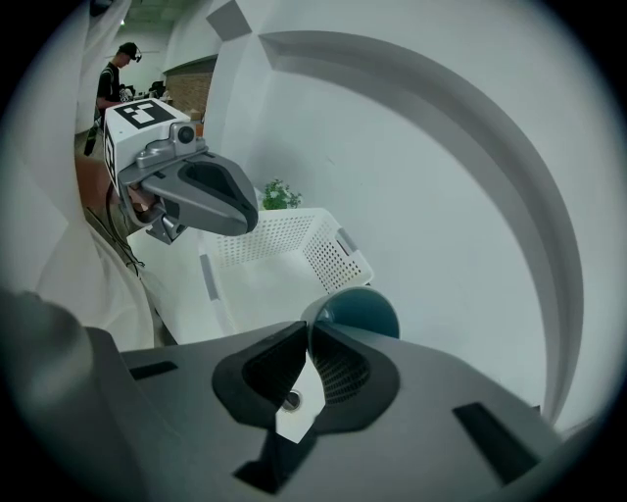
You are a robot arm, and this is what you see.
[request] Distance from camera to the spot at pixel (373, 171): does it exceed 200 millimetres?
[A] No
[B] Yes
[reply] [B] Yes
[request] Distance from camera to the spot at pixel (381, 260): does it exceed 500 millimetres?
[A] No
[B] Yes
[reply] [B] Yes
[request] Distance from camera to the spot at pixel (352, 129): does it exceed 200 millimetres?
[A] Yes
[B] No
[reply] [A] Yes
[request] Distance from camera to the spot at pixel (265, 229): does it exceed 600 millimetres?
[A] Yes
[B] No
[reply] [B] No
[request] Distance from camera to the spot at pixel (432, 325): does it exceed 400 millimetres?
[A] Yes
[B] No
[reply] [A] Yes
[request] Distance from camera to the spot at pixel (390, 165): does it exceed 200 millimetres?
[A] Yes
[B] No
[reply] [A] Yes
